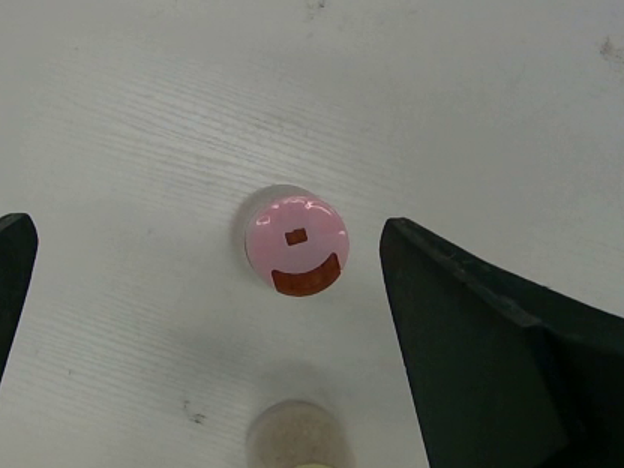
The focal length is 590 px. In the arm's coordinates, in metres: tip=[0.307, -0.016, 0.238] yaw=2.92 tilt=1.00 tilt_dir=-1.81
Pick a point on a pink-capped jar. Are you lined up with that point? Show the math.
Pink-capped jar: pixel (297, 236)
Spot straight below the gripper: (210, 231)
Gap right in the picture ≈ 0.039 m
Gap up in the picture ≈ -0.002 m
Picture right, in the arm's axes = (cos(yaw), sin(yaw)) = (cos(2.92), sin(2.92)) = (-0.976, 0.220)
Picture up, in the arm's axes = (-sin(yaw), cos(yaw)) = (-0.220, -0.976)
Move = gap right × picture right + gap up × picture up = 0.039 × (-0.976, 0.220) + (-0.002) × (-0.220, -0.976) = (-0.038, 0.011) m
Goal = tip + move = (0.307, -0.016) + (-0.038, 0.011) = (0.269, -0.005) m
Length of the move = √((-0.038)² + 0.011²) = 0.040 m
Lined up (within 0.02 m)? 0.040 ≥ 0.02, so no
